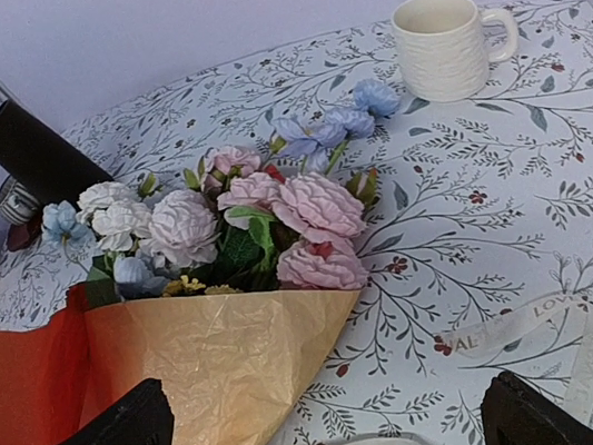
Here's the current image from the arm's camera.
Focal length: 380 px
Seen from the wrist camera, the blue bloom at <376, 98> sits off the gripper axis vertically, at 3 cm up.
On the wrist cam picture, the white mug at <445, 57> is away from where the fingers aim, vertically, by 8 cm up.
Seen from the wrist camera, the blue bloom at <376, 98> is offset from the fingertips by 5 cm right.
The lateral move that lines the hand up with the white mug at <445, 57> is 12 cm right.
The remaining forward travel before the fingers are even with the blue bloom at <376, 98> is 31 cm.
